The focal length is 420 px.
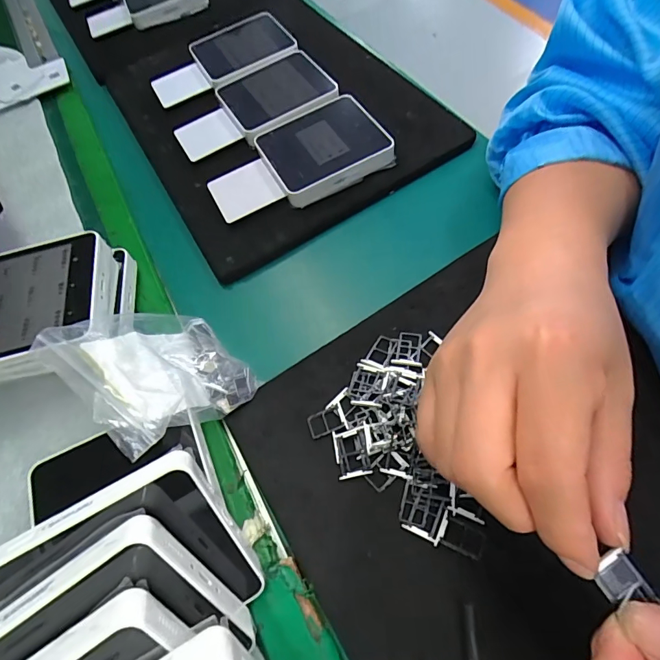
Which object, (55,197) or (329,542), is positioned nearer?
(329,542)

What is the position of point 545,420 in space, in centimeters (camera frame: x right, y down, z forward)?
(7.2, 3.0, 14.0)

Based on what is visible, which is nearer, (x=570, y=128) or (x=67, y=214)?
(x=570, y=128)

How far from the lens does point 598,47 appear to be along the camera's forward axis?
0.253 m

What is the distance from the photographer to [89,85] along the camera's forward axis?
49.6cm

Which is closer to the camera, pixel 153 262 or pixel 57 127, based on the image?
pixel 153 262

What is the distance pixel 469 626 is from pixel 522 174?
0.250 metres

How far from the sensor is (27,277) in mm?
267

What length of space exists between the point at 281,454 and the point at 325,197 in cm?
20.7

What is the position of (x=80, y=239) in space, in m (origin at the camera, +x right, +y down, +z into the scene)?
(-0.164, -0.059, 0.277)

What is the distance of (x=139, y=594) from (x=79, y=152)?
0.412 m

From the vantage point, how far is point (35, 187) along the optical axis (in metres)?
0.392

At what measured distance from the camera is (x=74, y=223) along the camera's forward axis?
1.192 ft

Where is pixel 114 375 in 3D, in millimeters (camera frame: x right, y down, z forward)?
(-121, 25, 237)

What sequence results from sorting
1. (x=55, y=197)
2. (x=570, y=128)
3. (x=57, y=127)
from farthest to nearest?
1. (x=57, y=127)
2. (x=55, y=197)
3. (x=570, y=128)

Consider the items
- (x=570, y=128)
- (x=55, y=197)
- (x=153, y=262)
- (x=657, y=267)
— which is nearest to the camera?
(x=657, y=267)

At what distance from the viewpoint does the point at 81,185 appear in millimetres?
387

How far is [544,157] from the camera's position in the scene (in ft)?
0.837

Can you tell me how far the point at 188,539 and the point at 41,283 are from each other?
0.602 feet

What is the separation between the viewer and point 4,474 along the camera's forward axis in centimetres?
26.2

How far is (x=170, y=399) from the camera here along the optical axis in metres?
0.249

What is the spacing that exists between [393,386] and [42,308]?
0.216 metres

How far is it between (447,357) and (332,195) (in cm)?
21.1
